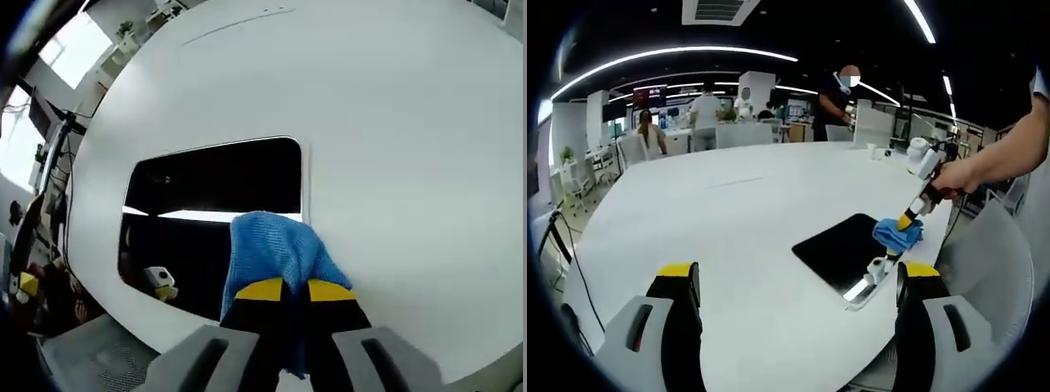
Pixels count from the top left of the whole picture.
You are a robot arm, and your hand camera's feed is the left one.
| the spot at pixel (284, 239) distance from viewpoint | 0.108 m. |
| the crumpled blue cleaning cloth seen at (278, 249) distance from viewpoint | 0.108 m. |
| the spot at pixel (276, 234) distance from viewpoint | 0.111 m. |
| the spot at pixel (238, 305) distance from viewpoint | 0.079 m. |
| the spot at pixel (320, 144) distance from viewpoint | 0.147 m. |
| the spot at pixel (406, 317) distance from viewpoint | 0.090 m. |
